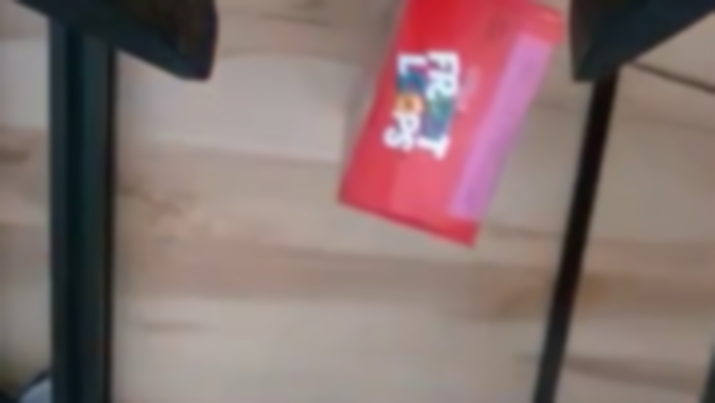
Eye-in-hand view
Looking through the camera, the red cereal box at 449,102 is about 182 millimetres away.
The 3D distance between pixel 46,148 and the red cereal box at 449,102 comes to 203 millimetres.
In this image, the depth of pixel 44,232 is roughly 326 millimetres.
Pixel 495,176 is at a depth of 189 millimetres.
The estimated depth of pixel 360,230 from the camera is 329 millimetres.
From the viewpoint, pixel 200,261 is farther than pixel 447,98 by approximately 153 millimetres.
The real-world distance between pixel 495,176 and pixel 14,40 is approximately 216 millimetres.
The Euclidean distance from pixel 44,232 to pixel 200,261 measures 66 millimetres.
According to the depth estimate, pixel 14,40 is 300 millimetres from the camera.
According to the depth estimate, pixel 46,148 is 314 millimetres from the camera.
